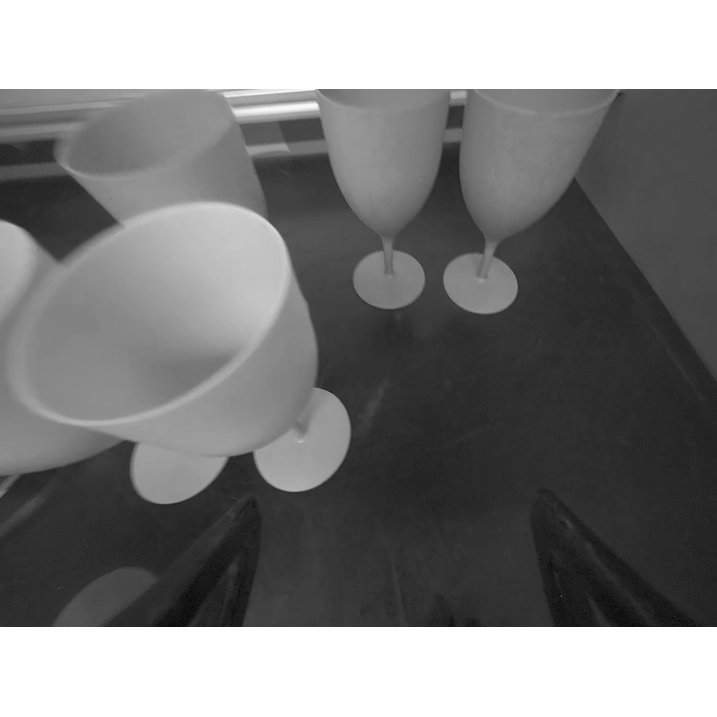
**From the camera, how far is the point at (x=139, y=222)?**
about 0.124 m

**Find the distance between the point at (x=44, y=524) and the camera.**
about 0.243 m

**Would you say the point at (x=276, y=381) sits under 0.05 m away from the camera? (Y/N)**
N

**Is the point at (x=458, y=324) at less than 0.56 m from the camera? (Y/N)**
Y

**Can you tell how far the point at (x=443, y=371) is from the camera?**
about 0.256 m

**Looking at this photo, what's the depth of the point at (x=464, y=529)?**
about 0.205 m

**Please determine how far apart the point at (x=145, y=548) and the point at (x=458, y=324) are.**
about 0.281 m

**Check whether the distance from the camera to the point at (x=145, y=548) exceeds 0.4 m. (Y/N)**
N

